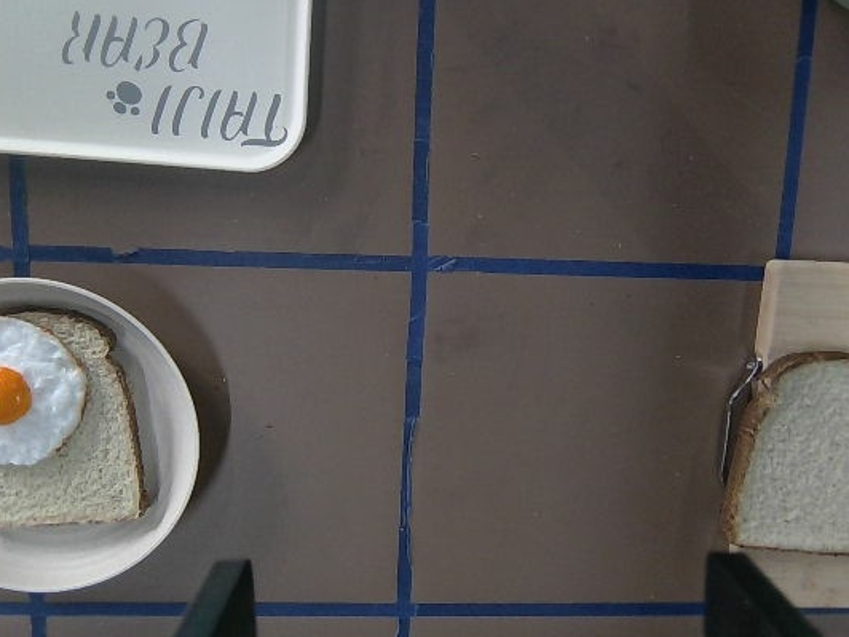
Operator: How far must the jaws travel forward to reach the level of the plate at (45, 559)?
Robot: 11.9 inches.
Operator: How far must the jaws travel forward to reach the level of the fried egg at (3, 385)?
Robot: 10.7 inches.
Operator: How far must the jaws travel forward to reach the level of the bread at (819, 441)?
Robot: 12.2 inches.
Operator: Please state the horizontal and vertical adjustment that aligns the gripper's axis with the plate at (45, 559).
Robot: 10.0 inches to the left, 5.3 inches down.
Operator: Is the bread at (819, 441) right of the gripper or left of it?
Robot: Right.
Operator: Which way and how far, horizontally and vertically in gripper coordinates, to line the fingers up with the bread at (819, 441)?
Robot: 9.6 inches to the right, 2.3 inches down.
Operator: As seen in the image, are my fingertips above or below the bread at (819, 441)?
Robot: Below.
